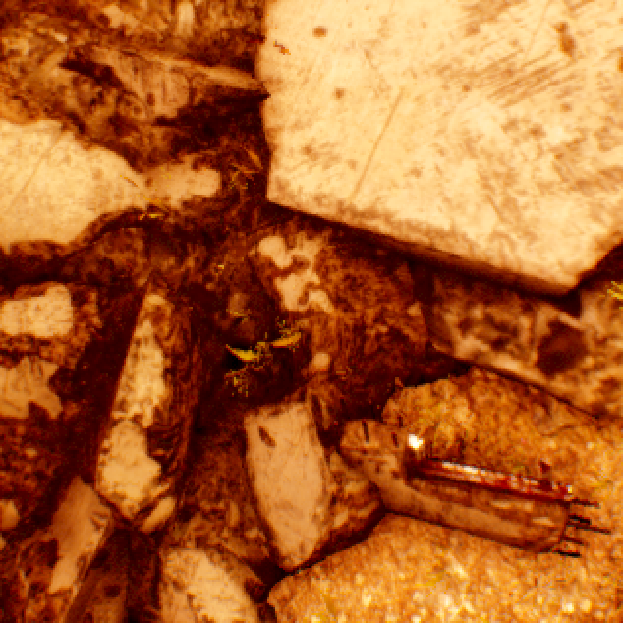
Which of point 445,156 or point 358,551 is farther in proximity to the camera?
point 358,551

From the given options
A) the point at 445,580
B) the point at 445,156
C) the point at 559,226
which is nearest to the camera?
the point at 559,226

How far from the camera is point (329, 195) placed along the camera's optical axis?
3.75m

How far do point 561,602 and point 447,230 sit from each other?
1.97m

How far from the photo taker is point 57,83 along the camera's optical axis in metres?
4.14

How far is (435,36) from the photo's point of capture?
3.61 meters

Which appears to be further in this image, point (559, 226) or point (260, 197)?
point (260, 197)

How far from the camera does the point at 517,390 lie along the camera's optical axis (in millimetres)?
3925

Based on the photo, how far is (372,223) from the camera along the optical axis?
364 cm

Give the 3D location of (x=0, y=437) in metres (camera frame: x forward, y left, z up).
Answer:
(3.90, 1.86, -0.71)

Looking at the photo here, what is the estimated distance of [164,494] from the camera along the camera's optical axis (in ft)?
12.3

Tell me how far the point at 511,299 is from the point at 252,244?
5.30ft

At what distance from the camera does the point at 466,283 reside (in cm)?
380

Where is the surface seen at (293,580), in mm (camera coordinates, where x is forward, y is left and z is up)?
(3949, 115, -1467)

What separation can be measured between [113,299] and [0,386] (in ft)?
2.62

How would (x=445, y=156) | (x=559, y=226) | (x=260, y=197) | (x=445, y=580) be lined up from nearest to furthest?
1. (x=559, y=226)
2. (x=445, y=156)
3. (x=445, y=580)
4. (x=260, y=197)

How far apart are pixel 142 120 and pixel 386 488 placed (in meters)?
2.82

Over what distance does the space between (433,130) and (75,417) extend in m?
2.73

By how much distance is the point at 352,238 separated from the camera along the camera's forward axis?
13.1 feet

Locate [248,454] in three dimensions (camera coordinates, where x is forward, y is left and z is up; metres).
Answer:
(3.94, 0.38, -0.80)

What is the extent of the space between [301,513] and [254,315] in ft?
4.10

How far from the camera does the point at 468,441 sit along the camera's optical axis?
12.9ft

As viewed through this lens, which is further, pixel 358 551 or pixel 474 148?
pixel 358 551
